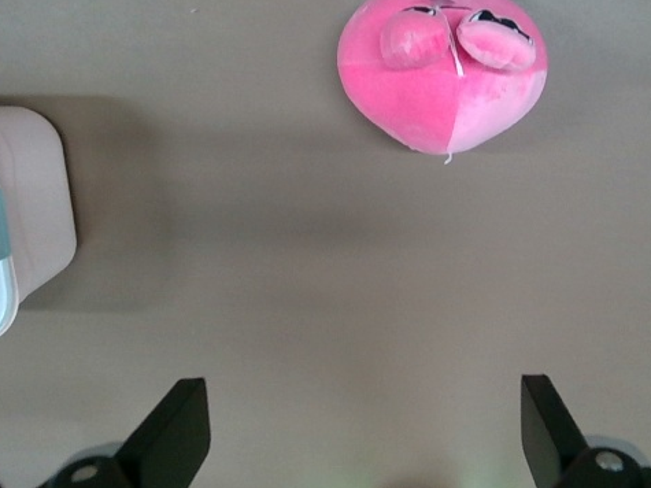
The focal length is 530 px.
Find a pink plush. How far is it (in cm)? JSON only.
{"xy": [441, 59], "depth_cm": 38.9}
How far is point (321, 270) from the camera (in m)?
0.61
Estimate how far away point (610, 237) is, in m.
0.58
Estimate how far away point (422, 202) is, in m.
0.59
